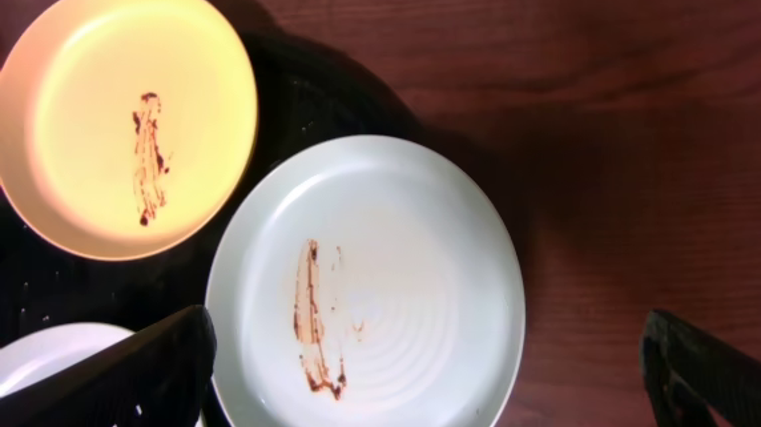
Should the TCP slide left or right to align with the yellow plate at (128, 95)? Left.
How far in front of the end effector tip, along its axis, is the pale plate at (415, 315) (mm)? Approx. 119 mm.
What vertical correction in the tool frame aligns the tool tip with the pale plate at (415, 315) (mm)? Move the gripper 95 mm down.
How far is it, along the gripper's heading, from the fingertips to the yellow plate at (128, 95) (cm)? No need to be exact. 23 cm along the approach axis.
